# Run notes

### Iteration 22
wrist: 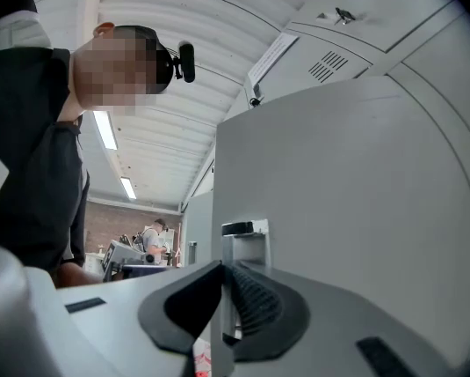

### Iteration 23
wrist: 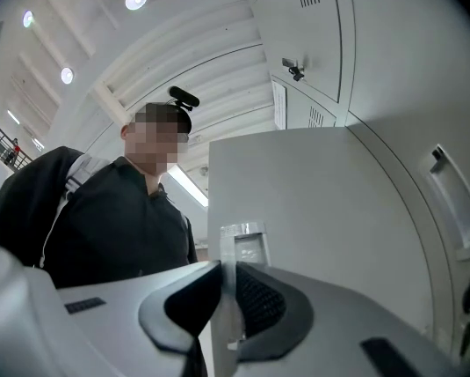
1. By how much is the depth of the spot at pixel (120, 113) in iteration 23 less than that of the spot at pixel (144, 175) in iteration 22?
1.49 meters
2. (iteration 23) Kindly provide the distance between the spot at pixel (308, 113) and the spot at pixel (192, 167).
2.24 meters
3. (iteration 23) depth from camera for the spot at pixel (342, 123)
0.21 meters
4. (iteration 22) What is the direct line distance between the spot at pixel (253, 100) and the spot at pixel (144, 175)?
3.31 meters
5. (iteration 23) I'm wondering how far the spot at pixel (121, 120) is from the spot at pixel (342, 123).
2.17 meters
